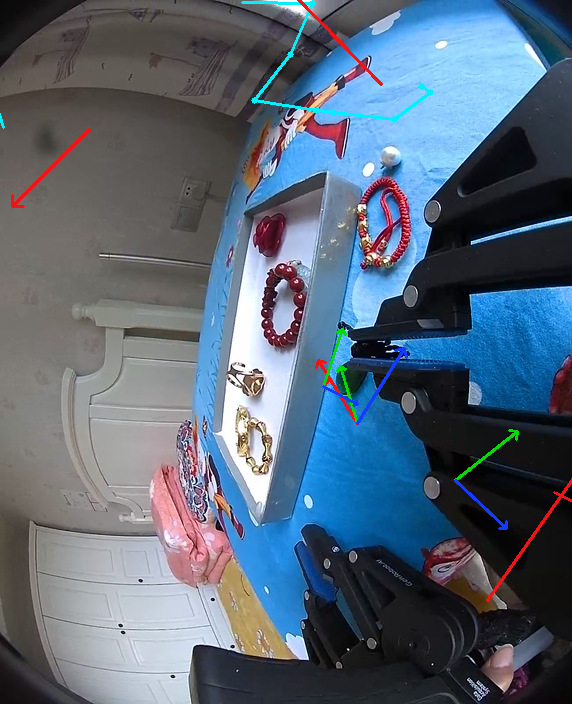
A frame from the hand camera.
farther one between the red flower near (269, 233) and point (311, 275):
red flower near (269, 233)
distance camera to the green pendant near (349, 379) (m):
0.17
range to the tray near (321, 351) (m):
0.19
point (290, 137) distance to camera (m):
0.28
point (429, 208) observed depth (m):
0.06
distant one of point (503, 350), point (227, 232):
point (227, 232)
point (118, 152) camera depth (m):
0.54
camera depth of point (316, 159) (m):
0.23
